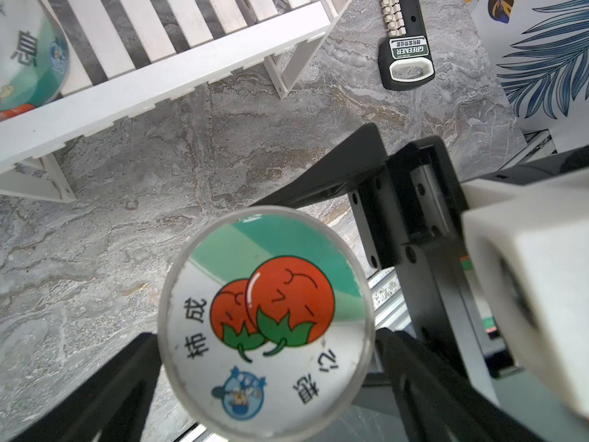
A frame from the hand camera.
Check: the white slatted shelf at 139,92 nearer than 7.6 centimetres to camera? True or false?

False.

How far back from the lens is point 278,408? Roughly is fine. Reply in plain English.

From the lens, point 278,408 is about 9 centimetres away.

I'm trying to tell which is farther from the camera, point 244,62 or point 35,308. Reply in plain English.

Of point 244,62 and point 35,308, the camera is farther from point 35,308.

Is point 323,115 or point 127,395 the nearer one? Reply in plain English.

When point 323,115 and point 127,395 are compared by distance to the camera, the closer is point 127,395.

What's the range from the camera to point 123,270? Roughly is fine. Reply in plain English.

Measured from the camera, point 123,270 is 27 centimetres away.

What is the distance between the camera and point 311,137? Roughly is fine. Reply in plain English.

In camera coordinates, point 311,137 has a depth of 35 centimetres.

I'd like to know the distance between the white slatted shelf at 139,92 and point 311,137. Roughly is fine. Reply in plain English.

A string stretched from the white slatted shelf at 139,92 to point 311,137 would measure 24 centimetres.

